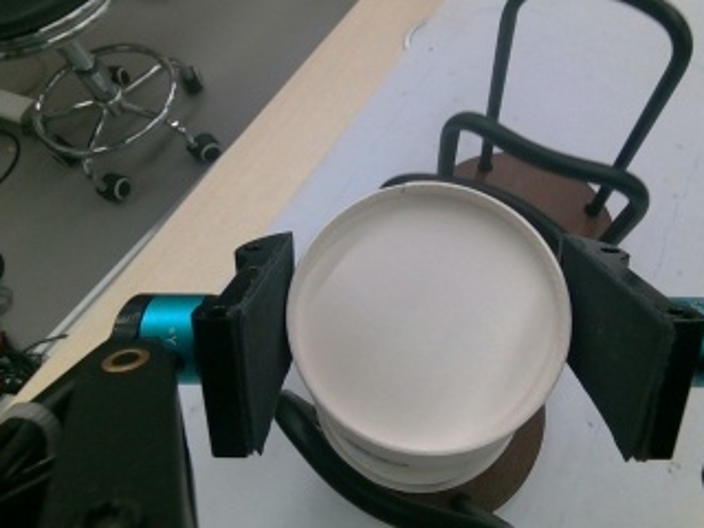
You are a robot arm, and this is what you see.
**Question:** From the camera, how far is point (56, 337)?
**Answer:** 977mm, roughly.

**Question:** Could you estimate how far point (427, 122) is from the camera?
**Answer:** Somewhere near 307mm.

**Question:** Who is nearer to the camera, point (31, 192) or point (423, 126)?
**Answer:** Point (423, 126), it seems.

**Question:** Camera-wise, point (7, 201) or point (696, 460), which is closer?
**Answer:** The closer one is point (696, 460).

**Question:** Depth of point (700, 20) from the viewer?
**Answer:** That's 319mm.

